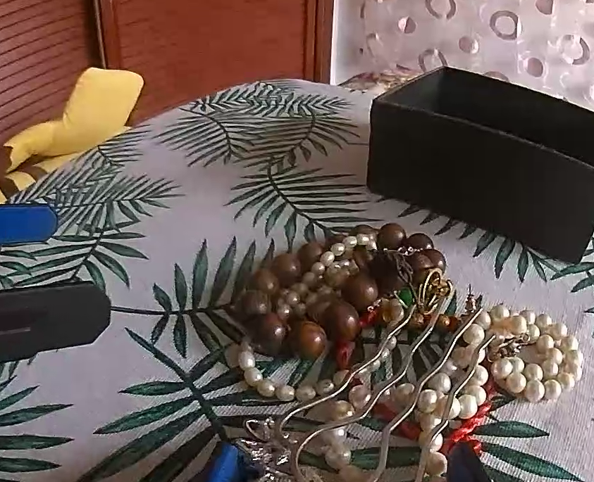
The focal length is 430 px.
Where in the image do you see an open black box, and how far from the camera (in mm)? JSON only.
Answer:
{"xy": [487, 179], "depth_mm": 203}

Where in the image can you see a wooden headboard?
(64, 10)

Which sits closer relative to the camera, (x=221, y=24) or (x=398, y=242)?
(x=398, y=242)

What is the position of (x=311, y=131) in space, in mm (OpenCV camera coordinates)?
(9, -87, 335)

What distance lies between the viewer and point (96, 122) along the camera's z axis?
58.2cm

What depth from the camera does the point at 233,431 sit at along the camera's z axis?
0.426 feet

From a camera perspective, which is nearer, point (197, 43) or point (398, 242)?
point (398, 242)

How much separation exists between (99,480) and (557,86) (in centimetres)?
215.8

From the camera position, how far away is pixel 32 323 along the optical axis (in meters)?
0.097

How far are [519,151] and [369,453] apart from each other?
153 millimetres

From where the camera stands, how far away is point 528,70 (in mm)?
1722

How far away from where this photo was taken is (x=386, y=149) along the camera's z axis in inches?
8.99

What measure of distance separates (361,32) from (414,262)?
2.312m

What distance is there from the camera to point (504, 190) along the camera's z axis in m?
0.200

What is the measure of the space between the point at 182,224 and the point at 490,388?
17.4 cm

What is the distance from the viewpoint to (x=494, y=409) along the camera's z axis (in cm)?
13.0

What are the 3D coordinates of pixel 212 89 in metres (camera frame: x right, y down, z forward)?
(-0.223, -0.403, 1.078)

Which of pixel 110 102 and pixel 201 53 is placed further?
pixel 201 53

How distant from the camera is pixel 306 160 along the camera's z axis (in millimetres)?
288
